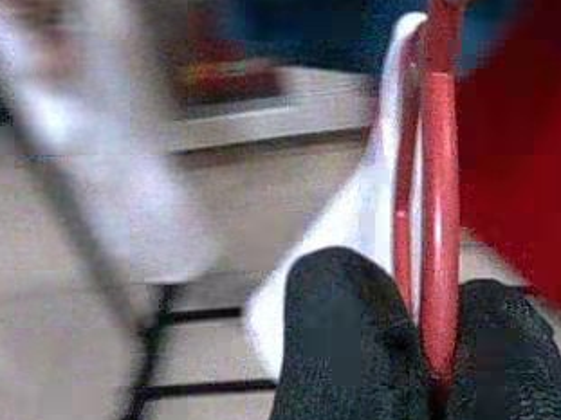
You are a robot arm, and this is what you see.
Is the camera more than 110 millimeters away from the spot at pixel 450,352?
No.
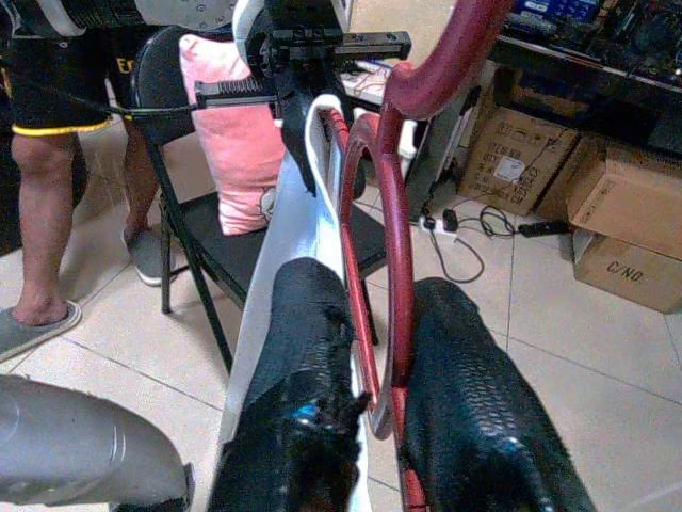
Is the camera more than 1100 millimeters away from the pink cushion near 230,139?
No.
